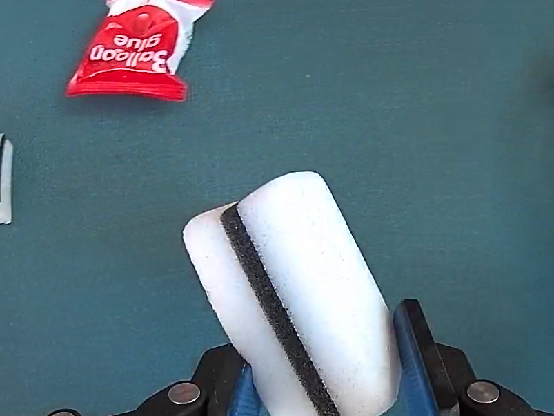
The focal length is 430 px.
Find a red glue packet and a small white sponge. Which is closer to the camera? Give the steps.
Red glue packet: at (133, 53), depth: about 18.8 cm
Small white sponge: at (283, 271), depth: about 9.9 cm
Depths: 9.9 < 18.8
Closer: small white sponge
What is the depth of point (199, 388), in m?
0.078
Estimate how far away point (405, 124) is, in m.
0.226
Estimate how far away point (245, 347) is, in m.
0.098
